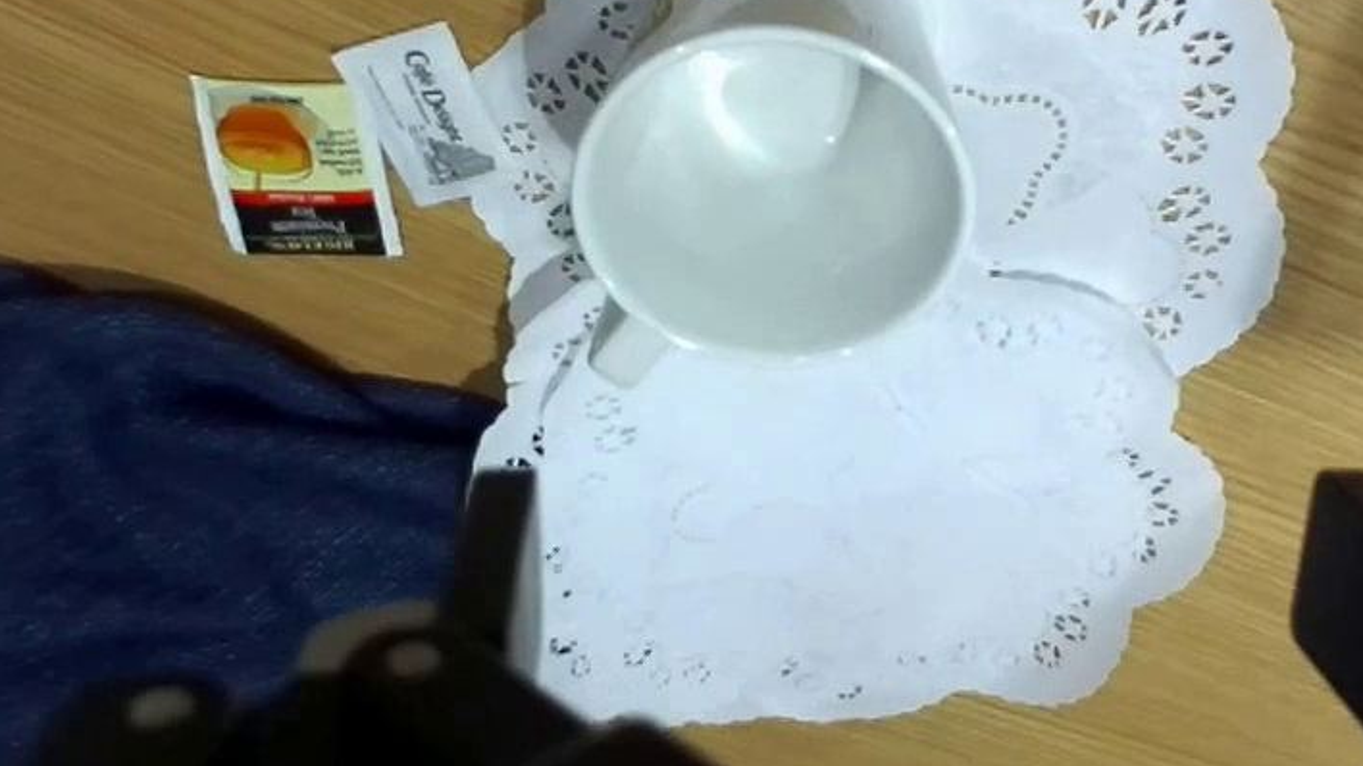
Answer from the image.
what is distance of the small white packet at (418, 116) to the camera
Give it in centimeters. ~42.7 centimeters
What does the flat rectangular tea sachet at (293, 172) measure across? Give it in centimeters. ~5.6 centimeters
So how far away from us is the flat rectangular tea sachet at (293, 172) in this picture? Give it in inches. ~17.5 inches
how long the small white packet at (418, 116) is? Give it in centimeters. ~5.5 centimeters
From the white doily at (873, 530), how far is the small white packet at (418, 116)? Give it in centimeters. ~22.1 centimeters
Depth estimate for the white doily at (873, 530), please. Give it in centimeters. ~51.4 centimeters
